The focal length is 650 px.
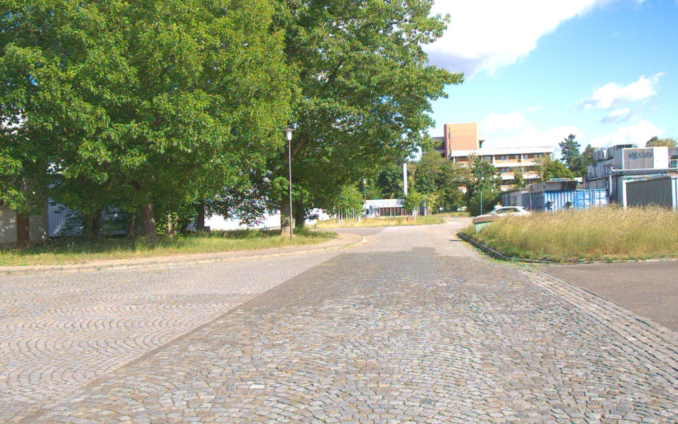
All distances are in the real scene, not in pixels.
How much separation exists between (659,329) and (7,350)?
7940 mm

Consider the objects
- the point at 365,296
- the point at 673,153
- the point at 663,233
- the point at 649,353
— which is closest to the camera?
the point at 649,353

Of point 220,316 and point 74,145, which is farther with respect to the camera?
point 74,145

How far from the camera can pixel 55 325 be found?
31.7ft

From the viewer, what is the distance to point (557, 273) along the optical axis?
1534 centimetres

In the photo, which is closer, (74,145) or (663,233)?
(663,233)

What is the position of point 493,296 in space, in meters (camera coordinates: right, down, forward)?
(2.73, 1.42, 11.36)

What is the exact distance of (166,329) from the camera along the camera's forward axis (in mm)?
9062

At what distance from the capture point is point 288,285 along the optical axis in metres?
14.2

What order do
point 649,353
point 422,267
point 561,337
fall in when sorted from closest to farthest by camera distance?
point 649,353
point 561,337
point 422,267

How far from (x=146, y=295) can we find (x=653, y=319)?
935 centimetres

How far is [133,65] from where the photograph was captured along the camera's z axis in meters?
21.2

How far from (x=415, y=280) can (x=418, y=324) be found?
5.79 metres

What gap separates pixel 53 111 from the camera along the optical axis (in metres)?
20.9

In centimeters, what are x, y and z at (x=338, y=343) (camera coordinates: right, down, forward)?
(-1, 145, 747)

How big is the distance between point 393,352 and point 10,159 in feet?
59.6

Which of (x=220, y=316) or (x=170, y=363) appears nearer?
(x=170, y=363)

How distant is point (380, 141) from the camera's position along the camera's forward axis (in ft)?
119

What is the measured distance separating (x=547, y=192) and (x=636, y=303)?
42.3 m

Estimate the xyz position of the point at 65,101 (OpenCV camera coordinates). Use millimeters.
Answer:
(-8774, -3393, 20860)

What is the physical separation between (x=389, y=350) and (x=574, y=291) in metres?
6.17

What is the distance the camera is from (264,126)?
24.6 m

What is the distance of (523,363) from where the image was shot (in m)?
6.43
